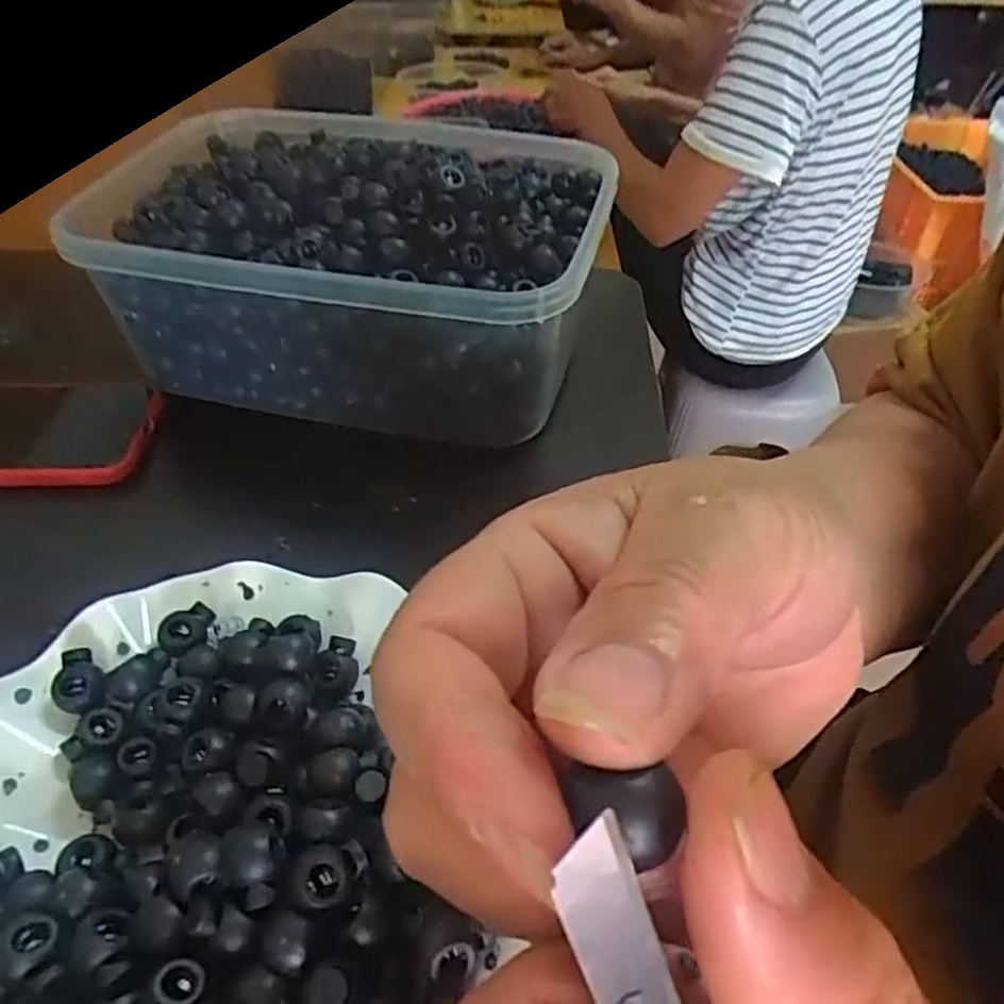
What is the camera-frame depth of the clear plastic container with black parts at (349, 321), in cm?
38.8
